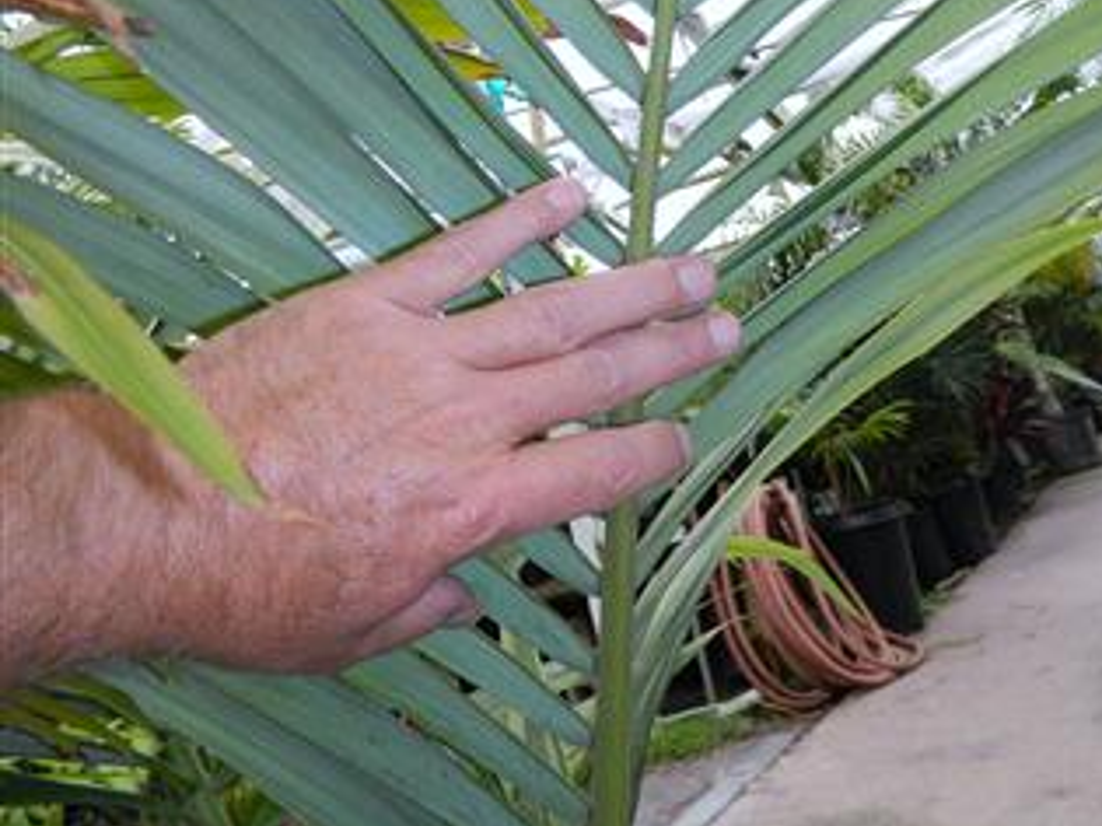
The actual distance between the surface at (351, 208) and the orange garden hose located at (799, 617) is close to 3.02 m.
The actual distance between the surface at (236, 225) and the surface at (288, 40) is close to 0.19 m.
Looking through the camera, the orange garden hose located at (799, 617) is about 4.79 m away.
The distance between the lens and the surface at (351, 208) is 2.01 m.
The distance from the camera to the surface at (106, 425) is 1.91 m.
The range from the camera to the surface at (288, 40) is 1.98 m.
